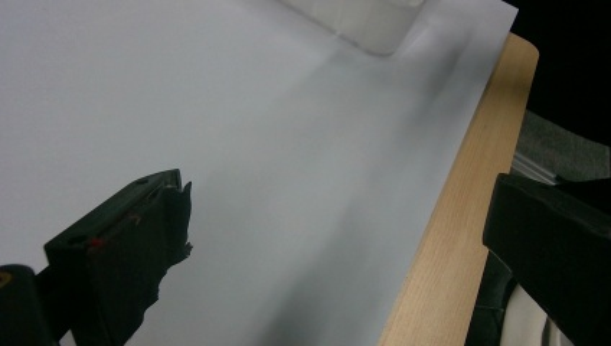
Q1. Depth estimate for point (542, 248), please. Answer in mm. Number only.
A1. 64

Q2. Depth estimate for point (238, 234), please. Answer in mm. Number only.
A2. 168

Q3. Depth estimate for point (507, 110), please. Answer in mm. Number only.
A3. 317

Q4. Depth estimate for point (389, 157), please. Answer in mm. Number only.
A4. 222

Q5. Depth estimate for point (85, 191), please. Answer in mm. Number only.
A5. 163

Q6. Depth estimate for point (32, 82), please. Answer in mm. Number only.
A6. 195

